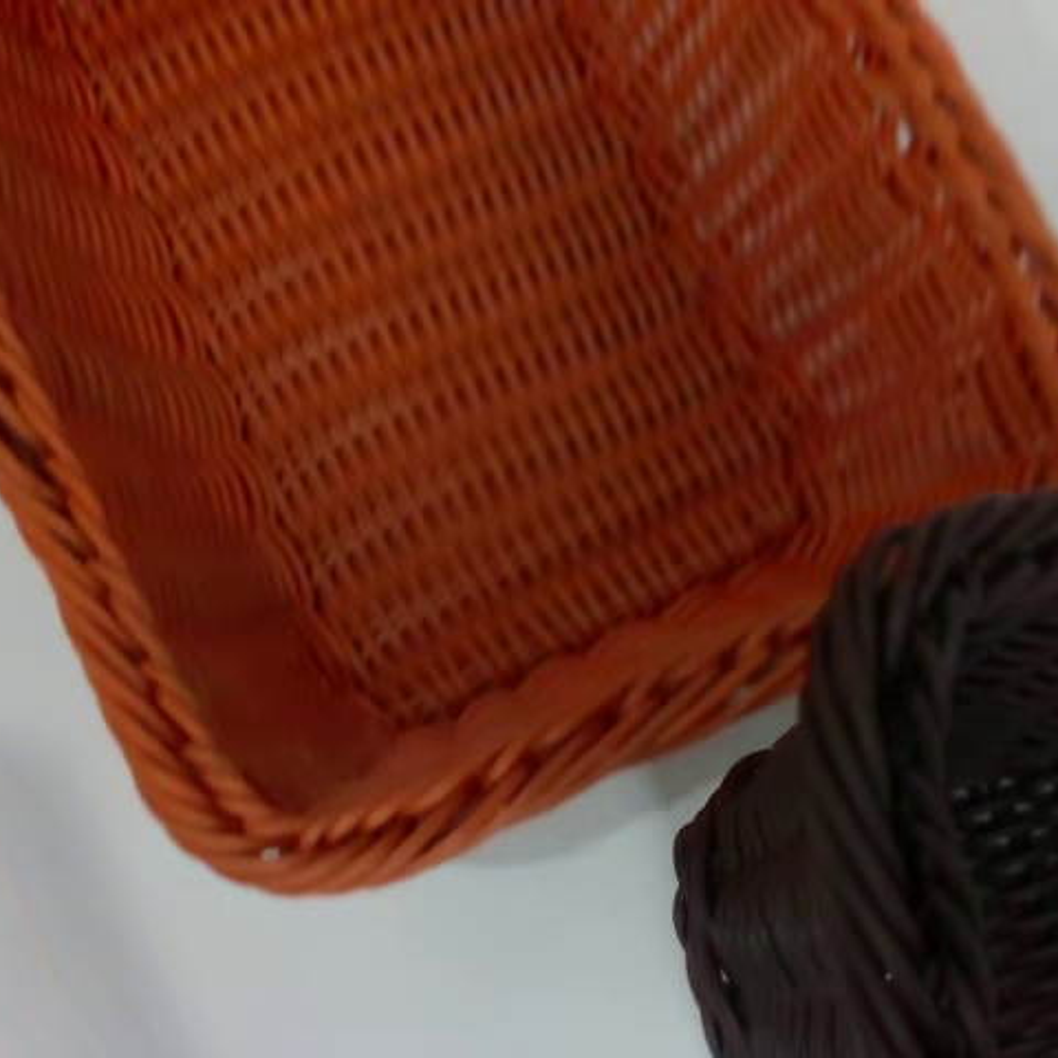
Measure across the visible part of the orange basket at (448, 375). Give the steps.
Physical size ≈ 20.5 cm
Edge pixels: (6, 498), (947, 55)
Size in the image = √((947 − 6)² + (498 − 55)²) = 1040 px
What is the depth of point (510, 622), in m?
0.314
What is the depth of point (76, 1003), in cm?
30.2
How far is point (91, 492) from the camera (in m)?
0.244
